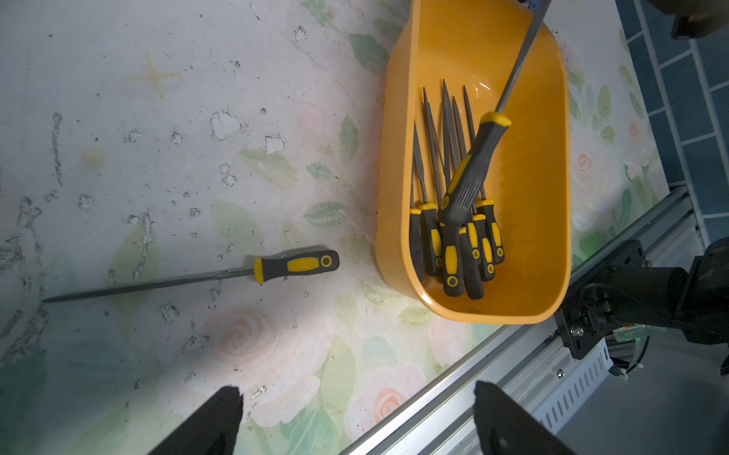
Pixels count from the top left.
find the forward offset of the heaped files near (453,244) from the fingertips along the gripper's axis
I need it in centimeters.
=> 12.6 cm from the fingertips.
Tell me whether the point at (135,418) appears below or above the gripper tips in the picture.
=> In the picture, the point at (135,418) is below the gripper tips.
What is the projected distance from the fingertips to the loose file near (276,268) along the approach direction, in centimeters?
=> 8.8 cm from the fingertips.
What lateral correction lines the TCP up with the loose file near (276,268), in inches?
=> 2.2 in left, approximately.
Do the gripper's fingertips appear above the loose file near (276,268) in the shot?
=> No.
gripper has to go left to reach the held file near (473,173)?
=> no
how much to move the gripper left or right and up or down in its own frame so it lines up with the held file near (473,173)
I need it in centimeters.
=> It's 8.5 cm right and 4.4 cm up in the gripper's frame.
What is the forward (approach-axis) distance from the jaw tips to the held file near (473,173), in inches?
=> Around 4.9 in forward.
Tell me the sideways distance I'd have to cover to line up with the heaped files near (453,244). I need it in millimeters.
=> It's 80 mm right.
